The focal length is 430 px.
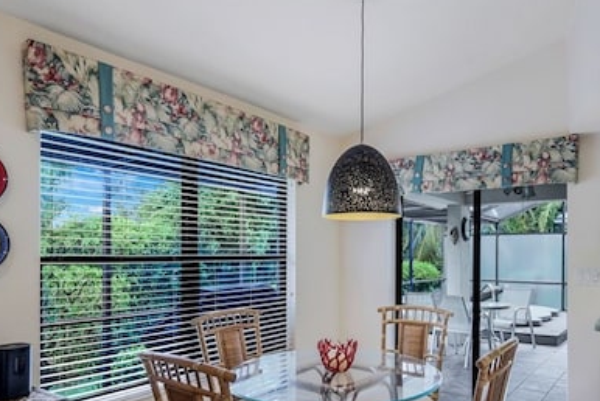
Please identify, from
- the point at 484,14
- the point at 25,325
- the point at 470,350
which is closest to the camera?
the point at 25,325

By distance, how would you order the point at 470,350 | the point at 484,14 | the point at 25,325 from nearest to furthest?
the point at 25,325 → the point at 484,14 → the point at 470,350

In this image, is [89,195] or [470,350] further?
[470,350]

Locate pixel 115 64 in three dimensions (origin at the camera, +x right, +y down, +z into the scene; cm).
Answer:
(-108, -79, 284)

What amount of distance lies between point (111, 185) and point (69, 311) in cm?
77

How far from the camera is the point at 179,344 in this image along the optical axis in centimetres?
301

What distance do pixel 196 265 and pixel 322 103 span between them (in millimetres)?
1672

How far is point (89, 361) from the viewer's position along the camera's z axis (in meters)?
2.58

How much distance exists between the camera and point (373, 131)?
4.16 meters

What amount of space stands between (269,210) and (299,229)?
324 mm

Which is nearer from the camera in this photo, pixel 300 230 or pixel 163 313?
pixel 163 313

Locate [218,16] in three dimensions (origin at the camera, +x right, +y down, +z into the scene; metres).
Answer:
(-0.44, -1.02, 2.62)

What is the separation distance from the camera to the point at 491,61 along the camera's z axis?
3.37 metres

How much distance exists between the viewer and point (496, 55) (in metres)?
3.29

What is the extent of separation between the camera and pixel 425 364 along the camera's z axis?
2429mm

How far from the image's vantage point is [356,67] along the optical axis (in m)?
3.24

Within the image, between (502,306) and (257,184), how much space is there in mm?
2739

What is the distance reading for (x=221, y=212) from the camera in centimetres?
342

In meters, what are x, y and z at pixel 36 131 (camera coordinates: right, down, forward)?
(-1.34, -0.33, 2.45)

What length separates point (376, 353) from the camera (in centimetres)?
274

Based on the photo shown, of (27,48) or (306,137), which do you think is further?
(306,137)

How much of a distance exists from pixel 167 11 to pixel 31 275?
5.14 ft

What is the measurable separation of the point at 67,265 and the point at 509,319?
157 inches
